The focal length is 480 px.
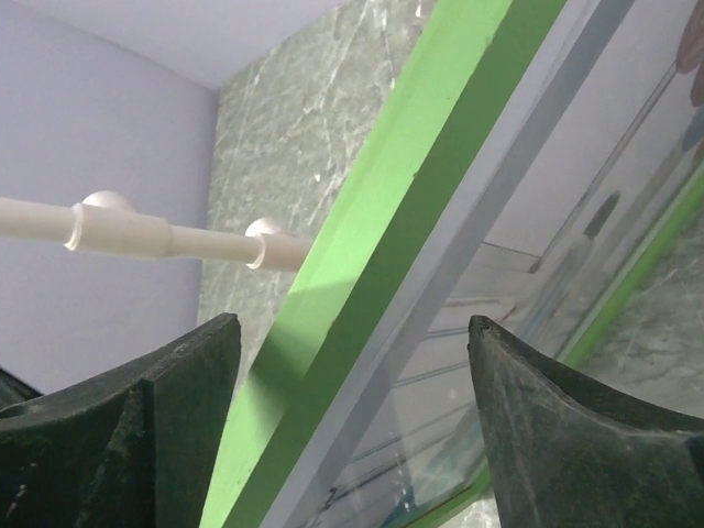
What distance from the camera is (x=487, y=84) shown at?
0.379 ft

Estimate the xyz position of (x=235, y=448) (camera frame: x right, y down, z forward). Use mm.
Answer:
(-35, 56, 148)

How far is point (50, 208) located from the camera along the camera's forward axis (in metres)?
0.318

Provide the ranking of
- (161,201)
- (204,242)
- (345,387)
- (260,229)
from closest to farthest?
1. (345,387)
2. (204,242)
3. (260,229)
4. (161,201)

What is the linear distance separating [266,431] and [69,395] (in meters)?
0.064

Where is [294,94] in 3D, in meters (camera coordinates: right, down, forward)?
(-0.092, -0.272, 0.764)

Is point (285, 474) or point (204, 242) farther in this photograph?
point (204, 242)

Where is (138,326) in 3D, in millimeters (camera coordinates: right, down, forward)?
(-371, 108, 842)

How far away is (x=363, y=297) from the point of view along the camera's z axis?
5.09 inches

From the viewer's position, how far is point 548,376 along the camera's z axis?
9.0 centimetres

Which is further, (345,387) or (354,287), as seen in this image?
(345,387)

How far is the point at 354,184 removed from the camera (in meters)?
0.132

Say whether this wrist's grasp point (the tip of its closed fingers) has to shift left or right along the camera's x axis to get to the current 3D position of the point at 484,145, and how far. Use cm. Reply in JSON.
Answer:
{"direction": "right", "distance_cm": 3.6}

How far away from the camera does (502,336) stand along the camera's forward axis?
0.117 metres

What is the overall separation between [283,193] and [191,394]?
652 millimetres

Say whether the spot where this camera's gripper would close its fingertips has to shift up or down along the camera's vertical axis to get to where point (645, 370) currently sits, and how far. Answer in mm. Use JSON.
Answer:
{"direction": "down", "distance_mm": 64}

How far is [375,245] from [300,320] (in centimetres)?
3.3

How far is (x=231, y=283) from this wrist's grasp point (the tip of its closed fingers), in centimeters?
70.0

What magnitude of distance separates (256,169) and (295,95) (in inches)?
5.50

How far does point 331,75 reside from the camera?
700 millimetres

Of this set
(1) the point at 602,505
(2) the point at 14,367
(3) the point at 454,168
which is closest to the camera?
(1) the point at 602,505

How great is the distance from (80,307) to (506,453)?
2.712ft

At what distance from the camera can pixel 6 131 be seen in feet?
2.416

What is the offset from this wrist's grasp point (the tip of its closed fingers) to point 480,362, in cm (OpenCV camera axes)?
(3.5, 0.9, -2.1)

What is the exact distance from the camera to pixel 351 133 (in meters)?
0.650

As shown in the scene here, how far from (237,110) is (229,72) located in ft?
0.303

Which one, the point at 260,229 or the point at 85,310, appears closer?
the point at 260,229
